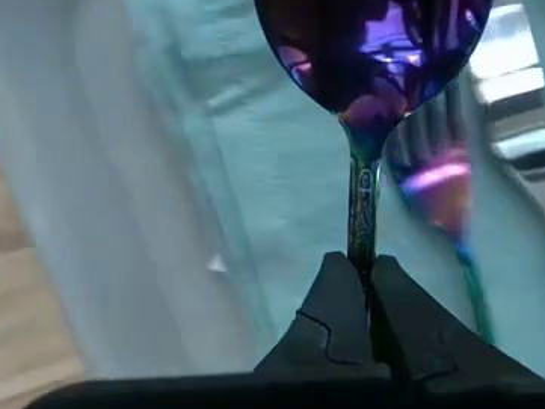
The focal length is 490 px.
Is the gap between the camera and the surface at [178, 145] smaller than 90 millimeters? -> no
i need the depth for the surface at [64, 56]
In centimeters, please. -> 13.9 centimeters
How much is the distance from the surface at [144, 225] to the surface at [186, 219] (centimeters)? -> 1.2 centimeters
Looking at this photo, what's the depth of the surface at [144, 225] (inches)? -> 5.8 inches
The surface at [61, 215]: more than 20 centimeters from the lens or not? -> no
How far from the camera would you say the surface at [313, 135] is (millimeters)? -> 138 millimeters
